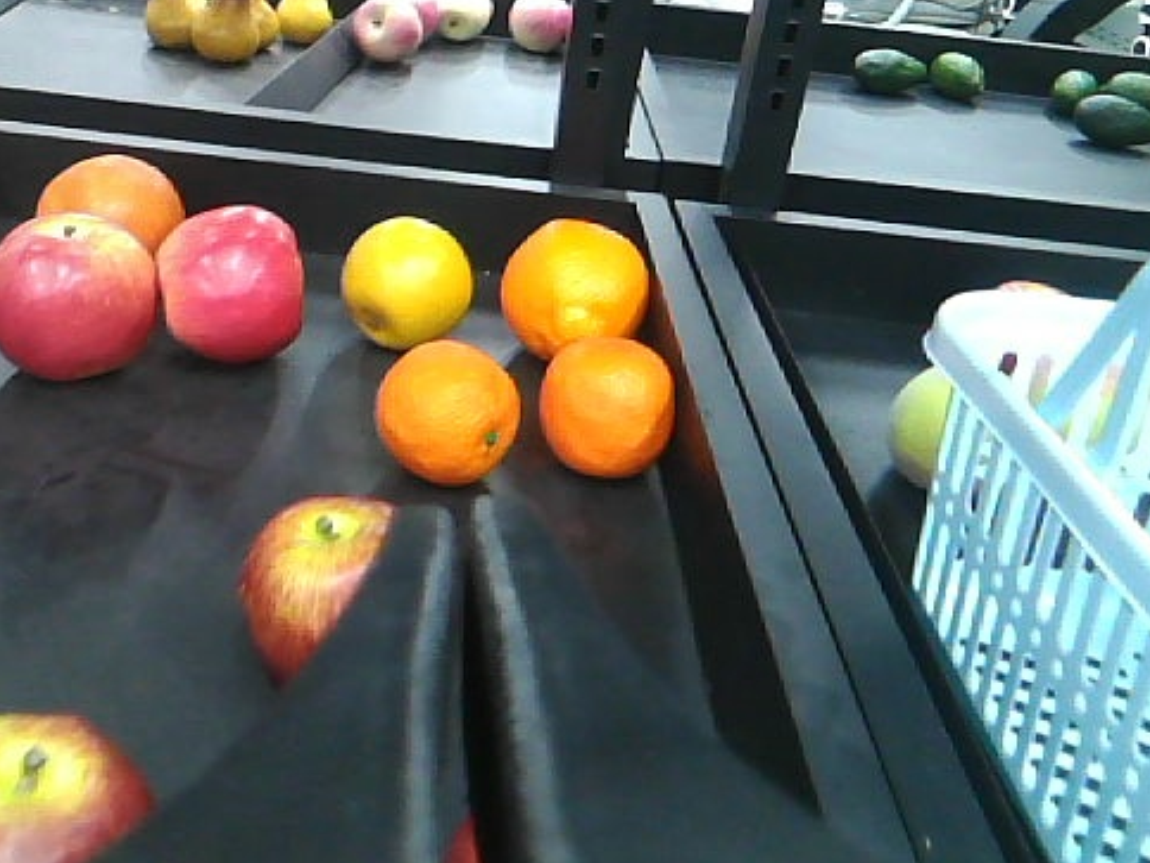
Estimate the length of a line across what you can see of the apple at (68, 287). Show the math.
Real size: about 9.5 cm
Edge pixels: (68, 212), (68, 379)
Apparent size = 379 - 212 = 167 px
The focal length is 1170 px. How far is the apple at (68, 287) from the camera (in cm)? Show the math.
Depth = focal length * real size / apparent size = 1170 * 9.5 / 167 = 66.6 cm
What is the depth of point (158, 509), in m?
0.576
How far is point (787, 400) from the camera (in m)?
0.603
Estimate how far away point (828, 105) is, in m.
1.456
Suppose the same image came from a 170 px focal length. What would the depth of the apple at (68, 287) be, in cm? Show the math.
Depth = focal length * real size / apparent size = 170 * 9.5 / 167 = 9.7 cm
